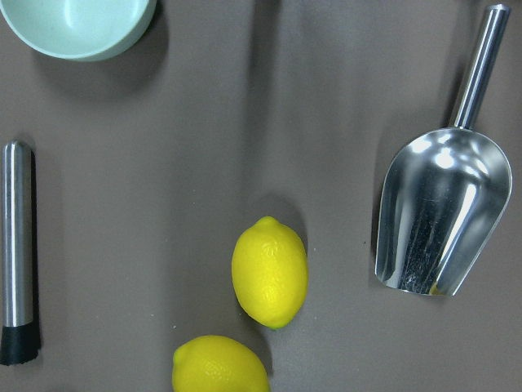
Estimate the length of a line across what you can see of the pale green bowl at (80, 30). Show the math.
True size ≈ 10.5 cm
Edges: (13, 30), (144, 30)
Size in pixels = 144 - 13 = 131 px
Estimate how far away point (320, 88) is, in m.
0.346
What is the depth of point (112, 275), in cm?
36.5
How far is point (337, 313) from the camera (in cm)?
35.0
